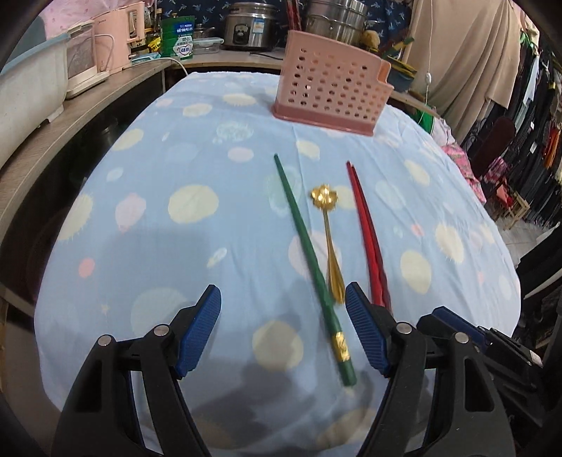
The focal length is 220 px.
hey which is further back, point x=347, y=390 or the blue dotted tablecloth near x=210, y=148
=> The blue dotted tablecloth near x=210, y=148
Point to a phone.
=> Not in view
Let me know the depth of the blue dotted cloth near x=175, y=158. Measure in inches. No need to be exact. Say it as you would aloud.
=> Nine inches
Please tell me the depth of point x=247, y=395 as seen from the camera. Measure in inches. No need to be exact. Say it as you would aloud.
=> Four inches
